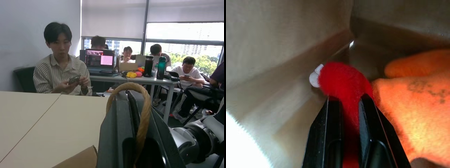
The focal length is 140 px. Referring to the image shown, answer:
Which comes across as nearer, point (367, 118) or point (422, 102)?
point (367, 118)

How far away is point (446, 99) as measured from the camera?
9.3 centimetres

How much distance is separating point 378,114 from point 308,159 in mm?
39

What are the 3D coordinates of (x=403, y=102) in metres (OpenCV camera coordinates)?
(0.049, 0.014, 0.100)

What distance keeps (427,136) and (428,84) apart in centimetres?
3.7

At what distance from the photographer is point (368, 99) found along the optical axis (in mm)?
82

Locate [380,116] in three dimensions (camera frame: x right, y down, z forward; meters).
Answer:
(0.024, 0.017, 0.074)

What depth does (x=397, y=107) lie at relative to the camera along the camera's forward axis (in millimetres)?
100

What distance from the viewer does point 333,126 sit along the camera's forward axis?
0.208ft

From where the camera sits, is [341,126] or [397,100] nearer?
[341,126]

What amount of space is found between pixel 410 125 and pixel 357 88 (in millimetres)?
47

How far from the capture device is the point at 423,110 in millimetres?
94

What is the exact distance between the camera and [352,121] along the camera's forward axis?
74mm

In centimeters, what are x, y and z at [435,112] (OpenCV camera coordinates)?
(6.6, 1.9, 9.1)

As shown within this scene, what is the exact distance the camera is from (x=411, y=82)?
10.7 cm

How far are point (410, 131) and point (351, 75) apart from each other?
56mm

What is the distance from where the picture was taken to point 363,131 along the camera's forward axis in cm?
6.7

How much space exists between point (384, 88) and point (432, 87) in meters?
0.03

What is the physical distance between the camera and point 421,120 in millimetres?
93

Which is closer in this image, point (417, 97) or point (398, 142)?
point (398, 142)

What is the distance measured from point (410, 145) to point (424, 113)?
0.078 feet
